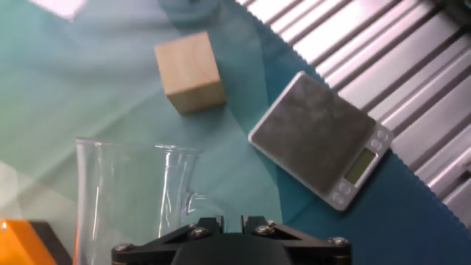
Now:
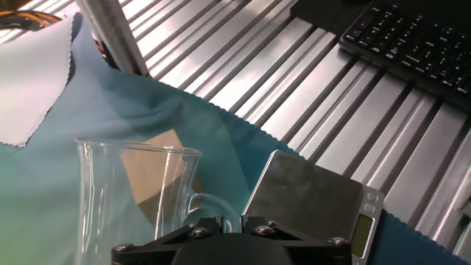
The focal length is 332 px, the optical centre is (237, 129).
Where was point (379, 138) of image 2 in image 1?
[410, 80]
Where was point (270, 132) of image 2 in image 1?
[301, 53]
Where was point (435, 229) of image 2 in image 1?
[433, 177]
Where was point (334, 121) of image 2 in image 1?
[370, 53]
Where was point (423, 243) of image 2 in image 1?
[417, 186]
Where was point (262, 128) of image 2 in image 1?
[294, 47]
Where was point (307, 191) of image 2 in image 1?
[322, 118]
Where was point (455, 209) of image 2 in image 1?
[460, 163]
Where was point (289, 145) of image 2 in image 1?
[317, 69]
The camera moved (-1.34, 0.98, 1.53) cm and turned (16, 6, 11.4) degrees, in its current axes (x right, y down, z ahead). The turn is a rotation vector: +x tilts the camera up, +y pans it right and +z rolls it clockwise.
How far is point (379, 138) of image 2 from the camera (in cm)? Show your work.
In image 1: (410, 80)
Lens distortion: small
With the camera's turn undone = (410, 80) rotated by (-16, -6, -11.4) degrees = (363, 145)
Shift in x = 363 − 379 = -16 px
Pixels from centre = 363 − 237 = 126 px
Depth = (focal length × move right − pixels from centre × move ahead) ÷ shift = (332 × (-1.34) − 126 × 1.53) ÷ (-16) = (-444.88 − 192.78) ÷ (-16) = -637.66 ÷ (-16) = 39.9 cm
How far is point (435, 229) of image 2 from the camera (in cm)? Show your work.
In image 1: (433, 177)
Lens distortion: small
With the camera's turn undone = (433, 177) rotated by (-16, -6, -11.4) degrees = (414, 234)
Shift in x = 414 − 435 = -21 px
Pixels from centre = 414 − 237 = 177 px
Depth = (focal length × move right − pixels from centre × move ahead) ÷ shift = (332 × (-1.34) − 177 × 1.53) ÷ (-21) = (-444.88 − 270.81) ÷ (-21) = -715.69 ÷ (-21) = 34.1 cm
